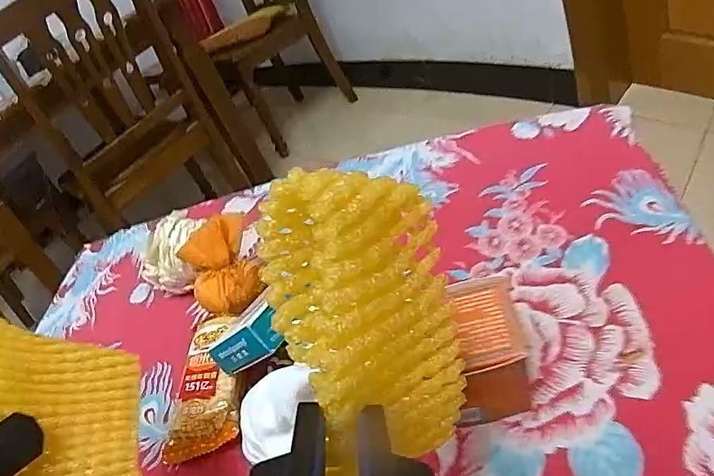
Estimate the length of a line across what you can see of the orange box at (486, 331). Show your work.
Actual size ≈ 6.5 cm
Edges: (482, 278), (495, 420)
Size in the image = √((495 - 482)² + (420 - 278)²) = 143 px
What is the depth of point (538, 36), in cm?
127.5
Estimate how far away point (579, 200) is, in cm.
30.3
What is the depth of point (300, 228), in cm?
13.2
